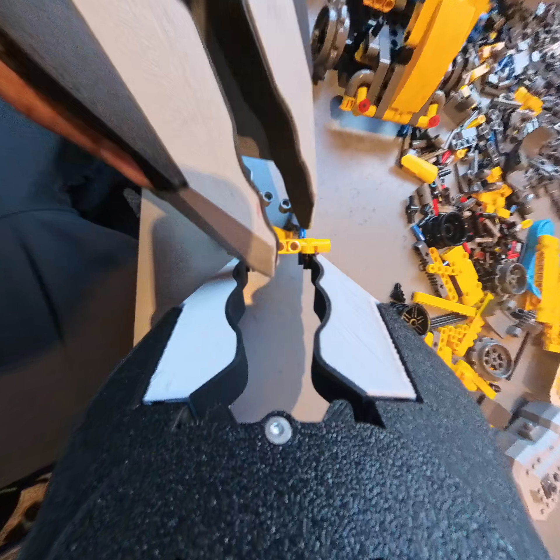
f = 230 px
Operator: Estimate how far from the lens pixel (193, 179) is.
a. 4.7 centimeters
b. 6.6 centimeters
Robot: b
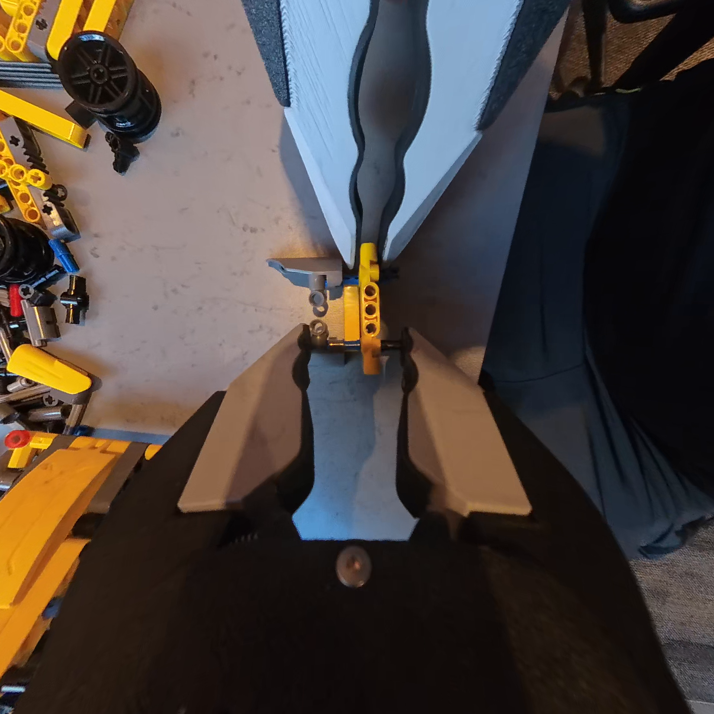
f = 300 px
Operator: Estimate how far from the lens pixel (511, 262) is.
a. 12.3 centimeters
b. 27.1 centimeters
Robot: b
